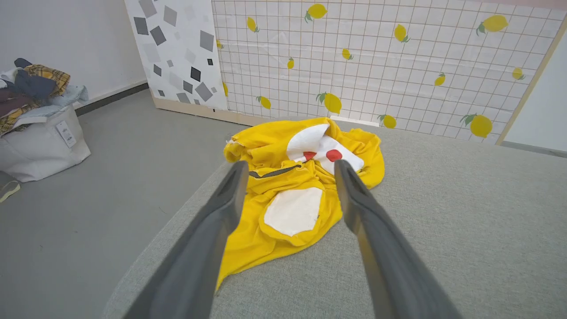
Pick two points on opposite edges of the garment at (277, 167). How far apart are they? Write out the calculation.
Real size: about 18.2 cm
Opposite edges: (258, 125), (312, 244)
Size in the image = sqrt((312 - 258)^2 + (244 - 125)^2) = 131 px
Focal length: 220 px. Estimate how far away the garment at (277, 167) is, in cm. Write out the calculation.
Depth = focal length * real size / size in the image = 220 * 18.2 / 131 = 30.6 cm
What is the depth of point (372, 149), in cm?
33.9
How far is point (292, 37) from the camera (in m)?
0.906
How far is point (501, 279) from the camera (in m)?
0.202
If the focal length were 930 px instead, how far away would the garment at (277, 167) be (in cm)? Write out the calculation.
Depth = focal length * real size / size in the image = 930 * 18.2 / 131 = 129.2 cm
